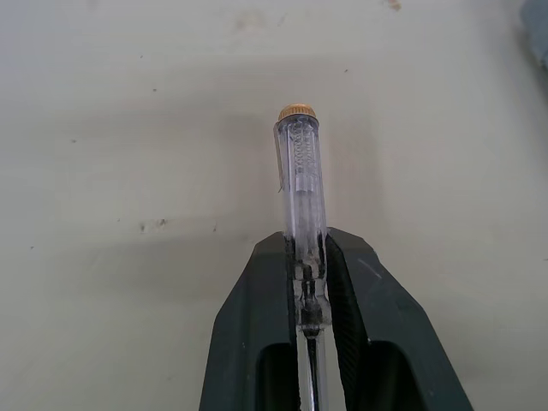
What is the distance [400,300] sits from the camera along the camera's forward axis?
0.217ft

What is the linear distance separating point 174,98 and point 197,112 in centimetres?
1.3

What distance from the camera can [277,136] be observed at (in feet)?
0.364

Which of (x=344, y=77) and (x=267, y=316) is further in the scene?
(x=344, y=77)

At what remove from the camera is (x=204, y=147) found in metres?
0.130

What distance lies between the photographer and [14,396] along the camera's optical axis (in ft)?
0.318

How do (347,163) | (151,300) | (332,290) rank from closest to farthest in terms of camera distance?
(332,290), (151,300), (347,163)

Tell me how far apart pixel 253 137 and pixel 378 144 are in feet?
0.163

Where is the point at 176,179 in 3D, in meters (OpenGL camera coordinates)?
(-0.037, 0.011, -0.125)

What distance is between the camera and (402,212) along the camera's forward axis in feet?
0.401

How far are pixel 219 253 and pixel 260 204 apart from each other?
0.074ft

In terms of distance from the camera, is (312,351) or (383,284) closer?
(383,284)

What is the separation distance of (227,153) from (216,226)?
0.097 feet

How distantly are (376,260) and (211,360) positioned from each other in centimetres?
4.1

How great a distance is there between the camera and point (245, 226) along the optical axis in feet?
0.387

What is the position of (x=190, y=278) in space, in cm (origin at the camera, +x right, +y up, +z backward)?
(-2.9, -2.3, -11.0)

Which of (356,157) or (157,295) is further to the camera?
(356,157)

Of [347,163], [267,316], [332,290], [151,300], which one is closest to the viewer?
[267,316]

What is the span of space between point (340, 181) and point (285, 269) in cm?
5.9

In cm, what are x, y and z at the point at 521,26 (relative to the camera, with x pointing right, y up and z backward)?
(11.8, 8.9, -16.2)

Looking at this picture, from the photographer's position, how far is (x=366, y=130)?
0.136 meters

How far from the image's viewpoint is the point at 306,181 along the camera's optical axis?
100 mm

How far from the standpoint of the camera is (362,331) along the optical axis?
61 millimetres
